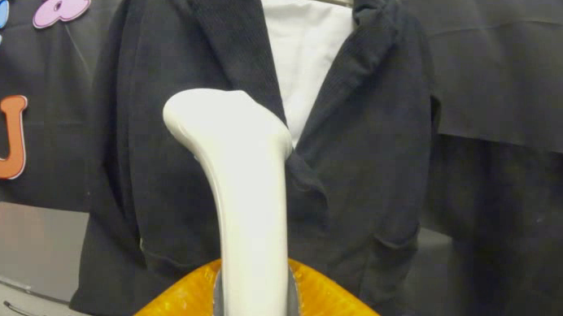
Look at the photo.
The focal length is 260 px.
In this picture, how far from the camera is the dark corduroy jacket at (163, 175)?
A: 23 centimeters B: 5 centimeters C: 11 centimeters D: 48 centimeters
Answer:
A
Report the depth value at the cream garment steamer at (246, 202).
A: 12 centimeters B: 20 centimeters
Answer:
A
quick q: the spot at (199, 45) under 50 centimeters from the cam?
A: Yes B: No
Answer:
A
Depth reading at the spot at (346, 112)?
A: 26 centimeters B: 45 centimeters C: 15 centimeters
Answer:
A
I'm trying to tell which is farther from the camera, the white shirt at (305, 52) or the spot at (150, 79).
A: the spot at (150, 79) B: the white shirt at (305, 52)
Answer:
B
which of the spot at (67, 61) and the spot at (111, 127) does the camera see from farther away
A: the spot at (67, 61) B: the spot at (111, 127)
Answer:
A
